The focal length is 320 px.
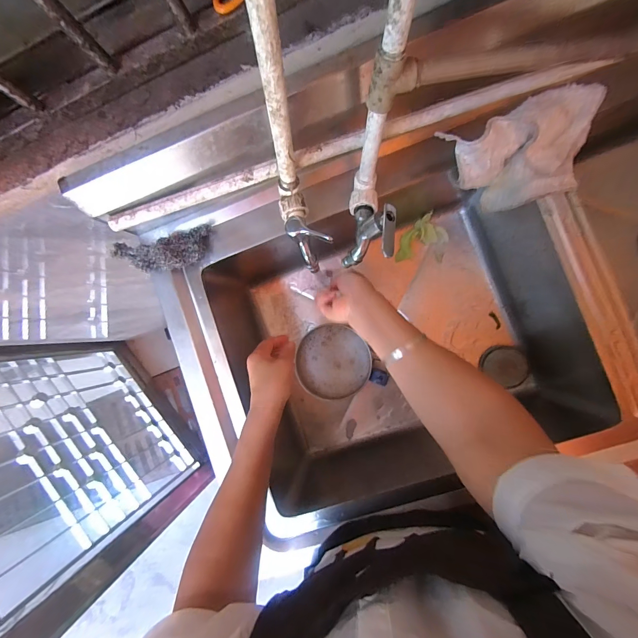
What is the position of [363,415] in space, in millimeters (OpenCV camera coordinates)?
(97, 209, 699)

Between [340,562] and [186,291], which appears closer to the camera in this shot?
[340,562]

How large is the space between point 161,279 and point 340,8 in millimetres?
428

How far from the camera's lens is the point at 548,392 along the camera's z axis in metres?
0.598

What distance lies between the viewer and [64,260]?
111.8cm

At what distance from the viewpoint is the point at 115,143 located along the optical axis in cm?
41.3

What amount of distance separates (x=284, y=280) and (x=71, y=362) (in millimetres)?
879

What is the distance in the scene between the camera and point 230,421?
19.54 inches

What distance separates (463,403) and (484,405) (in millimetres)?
19

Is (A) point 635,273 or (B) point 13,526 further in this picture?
(B) point 13,526

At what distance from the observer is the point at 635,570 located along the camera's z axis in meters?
0.167

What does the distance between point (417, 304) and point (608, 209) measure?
15.54 inches

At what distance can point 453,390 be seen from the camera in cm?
33.2

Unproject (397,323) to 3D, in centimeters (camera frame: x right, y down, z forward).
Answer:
(9.7, 0.5, 40.0)

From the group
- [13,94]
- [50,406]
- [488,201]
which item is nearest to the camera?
[13,94]

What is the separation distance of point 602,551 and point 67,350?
4.512 ft

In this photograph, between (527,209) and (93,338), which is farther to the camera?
(93,338)

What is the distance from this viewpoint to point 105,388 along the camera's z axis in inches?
51.18

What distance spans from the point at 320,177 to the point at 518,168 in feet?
0.915

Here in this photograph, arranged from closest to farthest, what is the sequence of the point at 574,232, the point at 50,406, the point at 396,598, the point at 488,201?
1. the point at 396,598
2. the point at 574,232
3. the point at 488,201
4. the point at 50,406

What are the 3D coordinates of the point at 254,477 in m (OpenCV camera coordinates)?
(-0.077, 0.190, 0.387)

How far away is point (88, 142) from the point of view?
41.4 cm

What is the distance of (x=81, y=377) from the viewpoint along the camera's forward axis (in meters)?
1.104
